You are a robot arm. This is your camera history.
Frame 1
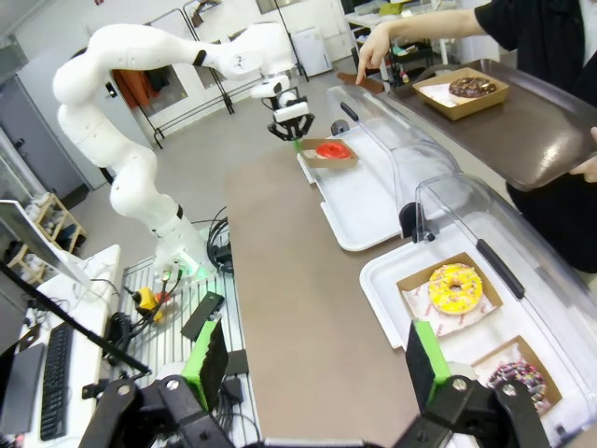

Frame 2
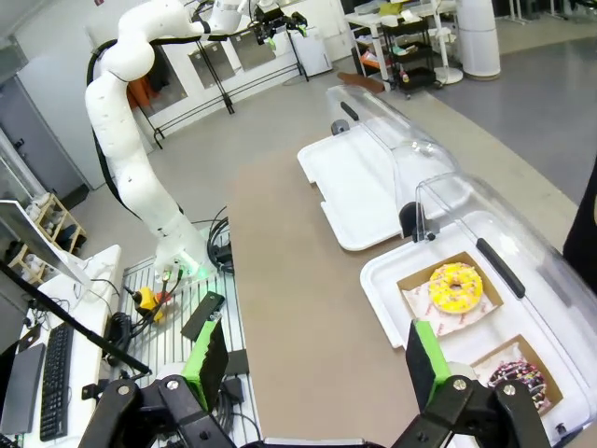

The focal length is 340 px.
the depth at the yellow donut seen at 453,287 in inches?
20.5 inches.
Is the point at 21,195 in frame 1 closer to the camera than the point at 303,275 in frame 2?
No.
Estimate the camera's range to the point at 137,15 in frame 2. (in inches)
26.1 inches.
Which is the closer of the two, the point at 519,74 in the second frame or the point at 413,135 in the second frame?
The point at 413,135 in the second frame.
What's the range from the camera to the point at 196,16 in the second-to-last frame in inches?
127.6 inches.
